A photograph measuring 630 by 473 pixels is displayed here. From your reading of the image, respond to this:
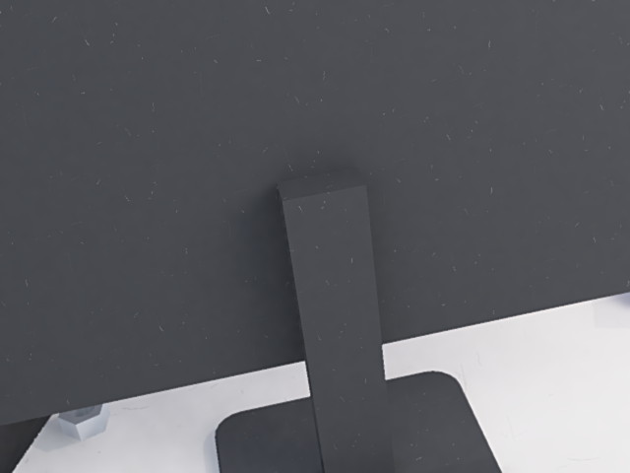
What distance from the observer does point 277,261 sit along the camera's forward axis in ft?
2.171

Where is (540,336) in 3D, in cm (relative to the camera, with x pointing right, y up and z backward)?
(21.2, -9.4, -89.5)

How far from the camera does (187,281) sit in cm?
65.7

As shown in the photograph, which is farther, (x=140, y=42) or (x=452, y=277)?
(x=452, y=277)

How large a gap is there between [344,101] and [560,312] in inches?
16.30

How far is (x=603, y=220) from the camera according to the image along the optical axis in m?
0.695

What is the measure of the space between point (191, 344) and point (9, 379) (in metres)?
0.130

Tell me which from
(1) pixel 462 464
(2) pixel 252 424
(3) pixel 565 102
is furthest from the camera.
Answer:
(2) pixel 252 424

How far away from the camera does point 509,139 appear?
644mm

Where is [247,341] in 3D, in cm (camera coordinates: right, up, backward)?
(-4.9, -7.6, -69.3)

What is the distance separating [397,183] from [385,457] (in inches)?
9.06

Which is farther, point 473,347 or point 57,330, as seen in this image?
point 473,347

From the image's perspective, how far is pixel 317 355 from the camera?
0.678m

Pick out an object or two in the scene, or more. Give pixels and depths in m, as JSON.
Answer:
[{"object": "nut", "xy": [85, 422], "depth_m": 0.841}]

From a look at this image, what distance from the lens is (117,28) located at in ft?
1.824

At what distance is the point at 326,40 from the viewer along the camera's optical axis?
0.584m

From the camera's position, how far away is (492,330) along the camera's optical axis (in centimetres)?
91.0

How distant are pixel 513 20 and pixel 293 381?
0.417 metres
